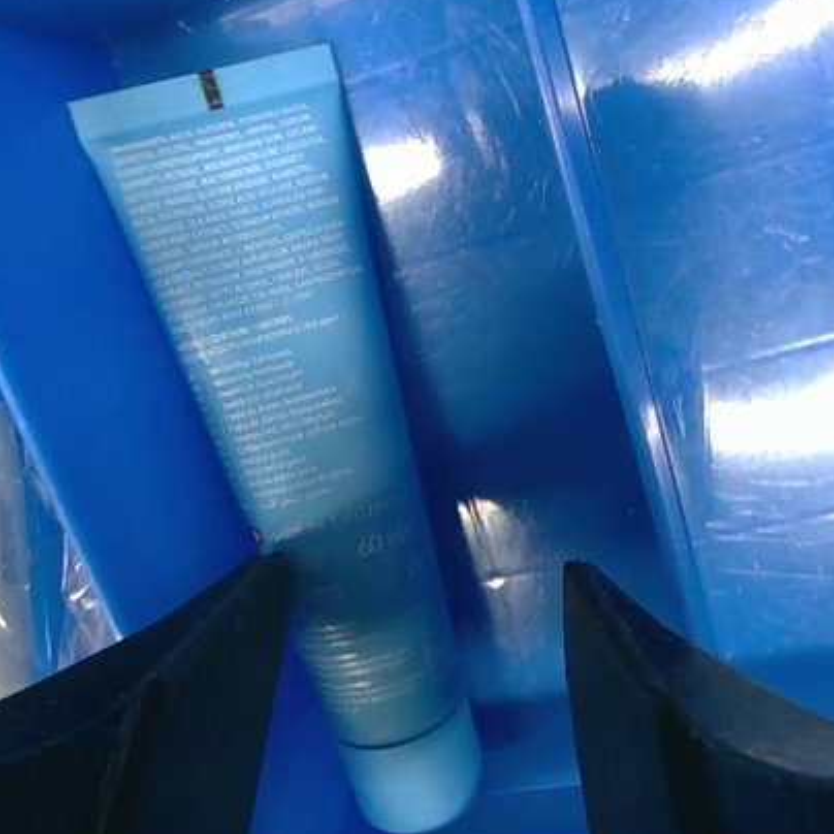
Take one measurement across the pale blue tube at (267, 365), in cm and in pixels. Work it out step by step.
Physical size ≈ 14.6 cm
Opposite edges: (201, 75), (373, 823)
Apparent size = √((373 − 201)² + (823 − 75)²) = 768 px
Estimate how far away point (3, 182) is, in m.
0.116
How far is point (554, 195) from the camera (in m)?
0.143
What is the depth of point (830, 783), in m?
0.042
